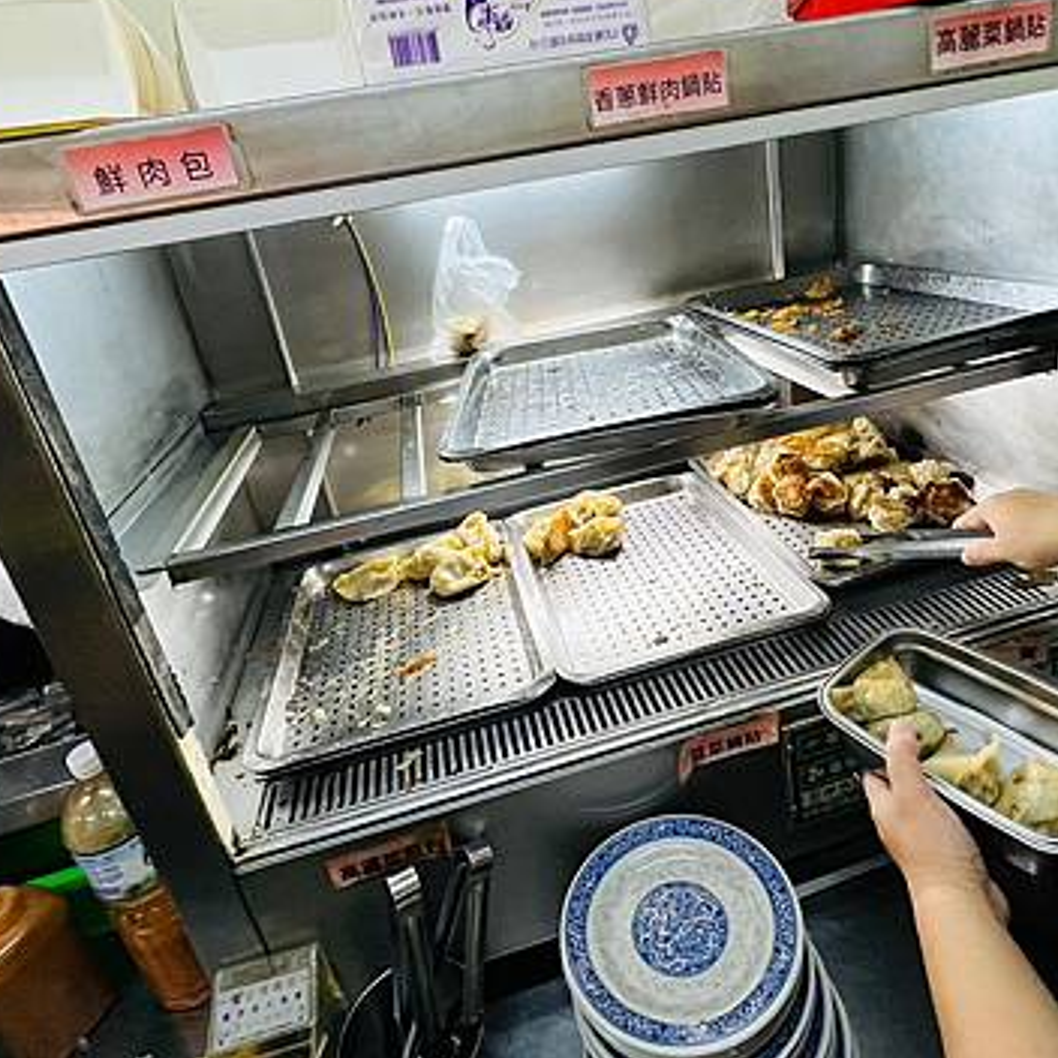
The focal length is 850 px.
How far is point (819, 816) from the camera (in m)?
0.766
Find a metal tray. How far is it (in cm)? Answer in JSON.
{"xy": [912, 317], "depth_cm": 85.9}
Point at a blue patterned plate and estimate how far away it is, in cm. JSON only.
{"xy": [683, 942], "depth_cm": 62.3}
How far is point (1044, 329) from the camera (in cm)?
73.6
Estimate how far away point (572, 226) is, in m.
1.045
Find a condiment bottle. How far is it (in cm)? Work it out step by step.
Position in the image: (130, 885)
Endpoints: (67, 755), (190, 1008)
Size in pixels = √((190 − 67)² + (1008 − 755)²) = 281 px
Physical size ≈ 24.8 cm
Depth = focal length × physical size ÷ size in pixels = 850 × 24.8 ÷ 281 = 75.0 cm
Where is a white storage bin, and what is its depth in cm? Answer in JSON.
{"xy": [10, 43], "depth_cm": 52.3}
